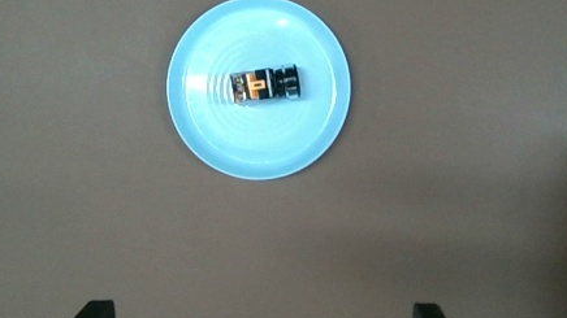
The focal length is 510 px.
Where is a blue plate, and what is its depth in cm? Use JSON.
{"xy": [263, 140], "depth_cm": 52.1}
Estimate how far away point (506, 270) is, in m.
0.529
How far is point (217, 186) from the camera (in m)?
0.529
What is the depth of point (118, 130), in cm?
52.8
